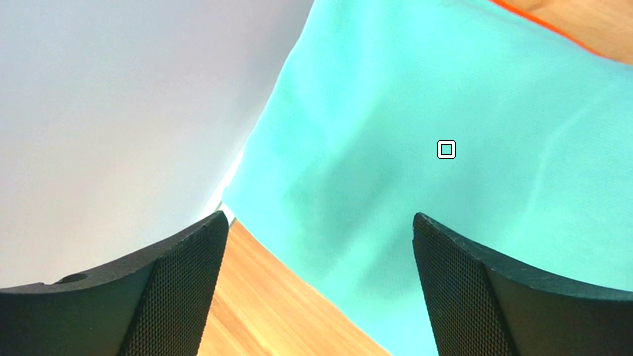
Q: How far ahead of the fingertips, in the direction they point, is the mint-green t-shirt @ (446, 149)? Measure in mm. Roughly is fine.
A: 70
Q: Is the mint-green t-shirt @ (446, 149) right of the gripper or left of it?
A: right
